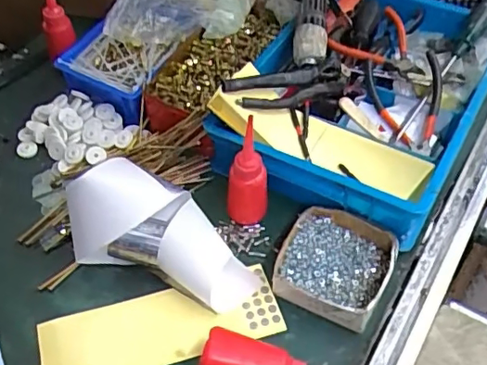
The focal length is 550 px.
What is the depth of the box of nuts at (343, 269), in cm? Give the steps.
Edges: (284, 240), (385, 289)
True size ≈ 12.5 cm
Apparent size = √((385 − 284)² + (289 − 240)²) = 112 px
Distance from the camera = focal length × true size ÷ apparent size = 550 × 12.5 ÷ 112 = 61.4 cm
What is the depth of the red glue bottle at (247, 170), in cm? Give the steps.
Edges: (248, 115), (248, 226)
True size ≈ 12.7 cm
Apparent size = 226 − 115 = 111 px
Distance from the camera = focal length × true size ÷ apparent size = 550 × 12.7 ÷ 111 = 62.9 cm
